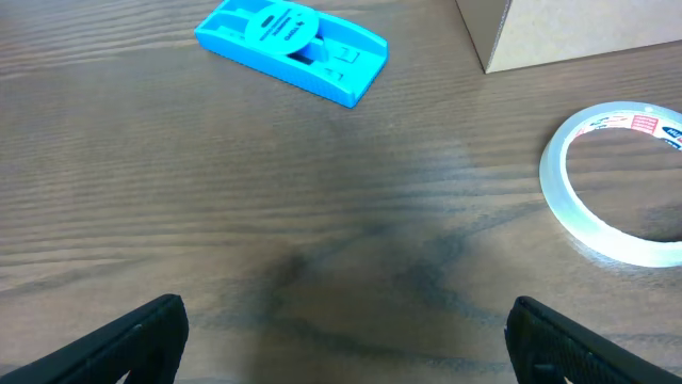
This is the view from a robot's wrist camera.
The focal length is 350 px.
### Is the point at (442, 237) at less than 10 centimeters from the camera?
No

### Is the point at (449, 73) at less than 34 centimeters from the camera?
Yes

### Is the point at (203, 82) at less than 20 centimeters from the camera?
No

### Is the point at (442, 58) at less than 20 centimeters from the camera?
No

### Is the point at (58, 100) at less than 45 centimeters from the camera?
Yes

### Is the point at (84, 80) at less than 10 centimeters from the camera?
No

